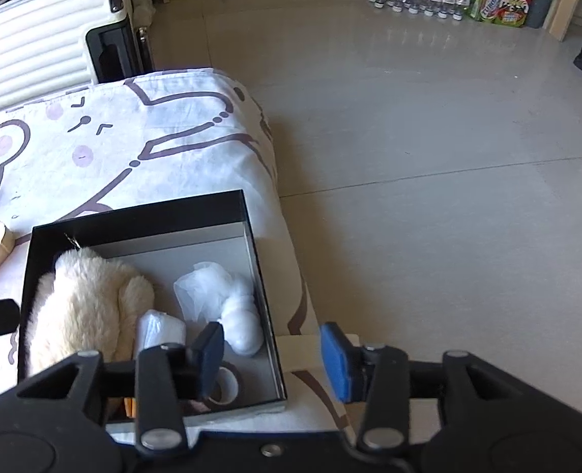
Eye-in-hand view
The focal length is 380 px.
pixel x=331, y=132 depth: 72.5 cm
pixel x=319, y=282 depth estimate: 54.2 cm
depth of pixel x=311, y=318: 36.3 cm
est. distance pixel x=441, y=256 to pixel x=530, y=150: 43.3 cm
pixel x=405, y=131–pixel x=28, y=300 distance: 72.0 cm
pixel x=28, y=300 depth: 24.9 cm
